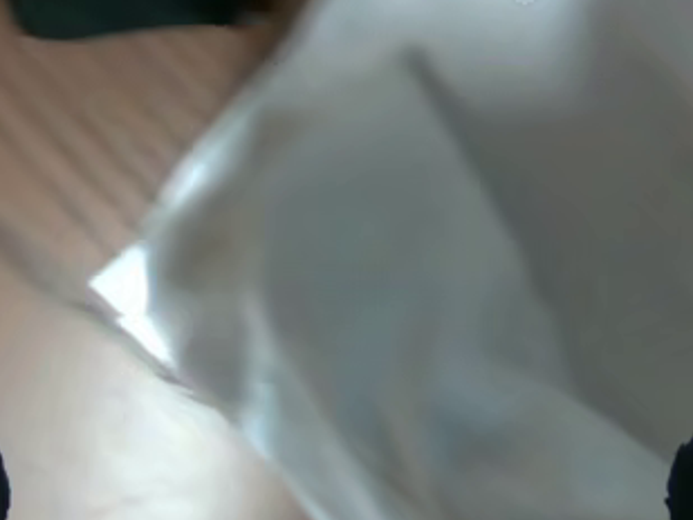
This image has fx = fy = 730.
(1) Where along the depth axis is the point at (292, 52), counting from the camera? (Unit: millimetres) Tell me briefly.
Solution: Close to 138 millimetres.
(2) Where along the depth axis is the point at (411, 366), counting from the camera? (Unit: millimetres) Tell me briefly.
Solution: Close to 150 millimetres.
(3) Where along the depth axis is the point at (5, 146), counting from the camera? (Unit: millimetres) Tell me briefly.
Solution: Close to 145 millimetres.
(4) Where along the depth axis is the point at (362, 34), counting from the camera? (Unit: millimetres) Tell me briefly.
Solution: Close to 137 millimetres.
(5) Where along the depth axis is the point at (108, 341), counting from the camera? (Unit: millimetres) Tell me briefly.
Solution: Close to 153 millimetres.
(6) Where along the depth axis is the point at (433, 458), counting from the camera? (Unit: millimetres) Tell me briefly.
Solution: Close to 155 millimetres.
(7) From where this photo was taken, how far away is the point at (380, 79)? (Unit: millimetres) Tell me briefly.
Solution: About 139 millimetres from the camera.
